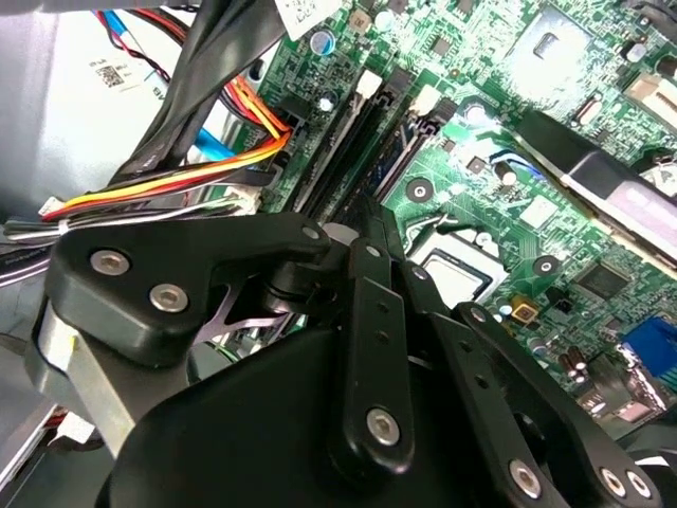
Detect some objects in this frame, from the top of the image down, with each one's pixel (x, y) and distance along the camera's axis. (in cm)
- black cable bundle: [142, 15], 10.4 cm
- black cable bundle: [224, 37], 10.0 cm
- green motherboard: [566, 284], 21.0 cm

